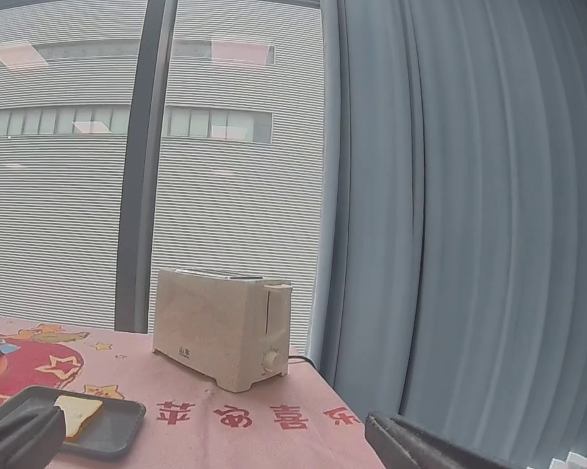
> Distance of the spot at pixel [339, 255] from the lens? A rough figure will do.
Maybe 91 cm.
> What's the distance to the spot at pixel [465, 113] from the camera position? A rough figure will do.
105 cm.
> How far do you reckon the spot at pixel [161, 229] is from the spot at pixel [339, 255]? A rough figure will do.
Straight line: 55 cm.
